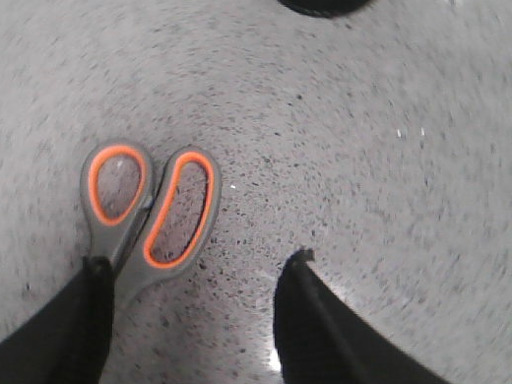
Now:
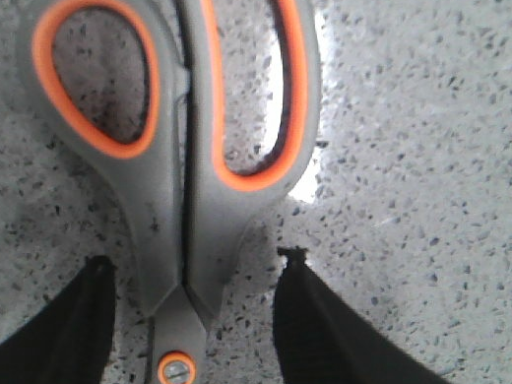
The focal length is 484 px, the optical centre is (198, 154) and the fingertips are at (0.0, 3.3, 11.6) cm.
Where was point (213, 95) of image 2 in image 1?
[159, 213]
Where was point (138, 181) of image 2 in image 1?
[105, 238]
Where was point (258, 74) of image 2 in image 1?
[187, 218]
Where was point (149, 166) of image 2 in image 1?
[113, 232]
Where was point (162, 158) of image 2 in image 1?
[122, 231]
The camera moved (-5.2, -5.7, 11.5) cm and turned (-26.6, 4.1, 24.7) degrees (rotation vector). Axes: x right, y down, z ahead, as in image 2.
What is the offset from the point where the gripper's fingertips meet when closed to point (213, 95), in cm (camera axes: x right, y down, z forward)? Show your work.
Same point in image 1: (159, 213)
Lens distortion: small
With the camera's turn undone = (159, 213) rotated by (26.6, -4.1, -24.7) degrees = (101, 8)
Shift in x = 101 - 213 = -112 px
Pixels from centre = 101 - 198 = -97 px
Depth = (focal length · move right - pixels from centre · move ahead) / shift = (484 · (-5.2) - (-97) · 11.5) / (-112) = (-2516.8 - (-1115.5)) / (-112) = -1401.3 / (-112) = 12.5 cm
Right of the camera = (x - centre x) · depth / focal length = (213 - 198) · 12.5 / 484 = 0.4 cm
Down from the camera = (y - centre y) · depth / focal length = (95 - 154) · 12.5 / 484 = -1.5 cm
From the fingertips = (right, down, depth) - fingertips = (0.4, -1.5, 12.5) - (0.0, 3.3, 11.6) = (0.4, -4.8, 0.9) cm
Between the fingers? no
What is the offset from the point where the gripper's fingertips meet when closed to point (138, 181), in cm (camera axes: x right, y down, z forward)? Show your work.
Same point in image 1: (105, 238)
Lens distortion: small
With the camera's turn undone = (105, 238) rotated by (26.6, -4.1, -24.7) degrees = (64, 56)
Shift in y = 56 - 181 = -125 px
Pixels from centre = 56 - 154 = -98 px
Depth = (focal length · move down - pixels from centre · move ahead) / shift = (484 · (-5.7) - (-98) · 11.5) / (-125) = (-2758.8 - (-1127)) / (-125) = -1631.8 / (-125) = 13.1 cm
Right of the camera = (x - centre x) · depth / focal length = (138 - 198) · 13.1 / 484 = -1.6 cm
Down from the camera = (y - centre y) · depth / focal length = (181 - 154) · 13.1 / 484 = 0.7 cm
From the fingertips = (right, down, depth) - fingertips = (-1.6, 0.7, 13.1) - (0.0, 3.3, 11.6) = (-1.6, -2.6, 1.5) cm
Between the fingers? no
